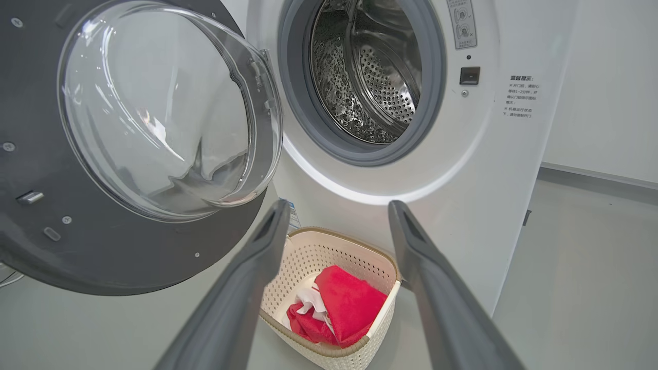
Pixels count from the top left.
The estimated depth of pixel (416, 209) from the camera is 402 millimetres.
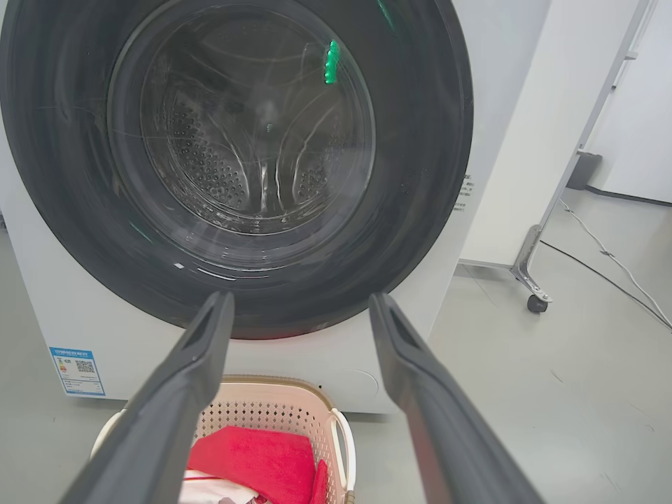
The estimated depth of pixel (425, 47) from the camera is 284 millimetres.
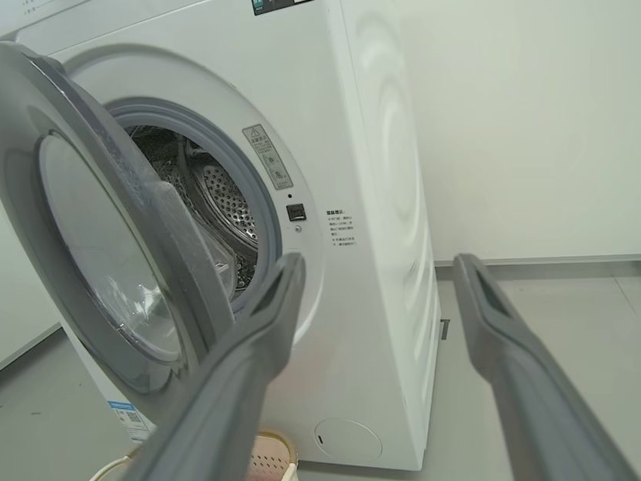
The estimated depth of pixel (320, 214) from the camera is 411 millimetres.
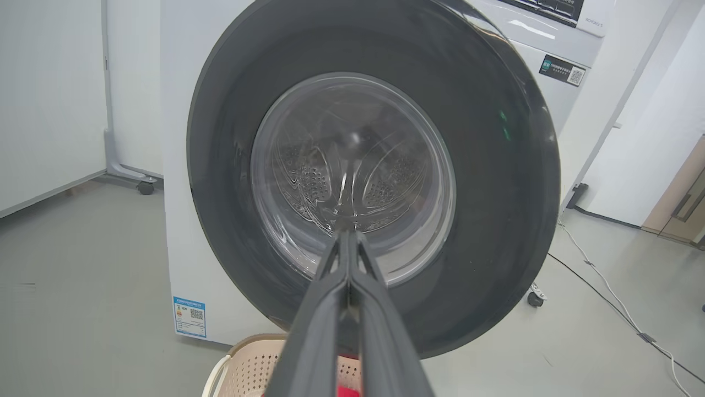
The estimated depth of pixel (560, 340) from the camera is 806 millimetres.
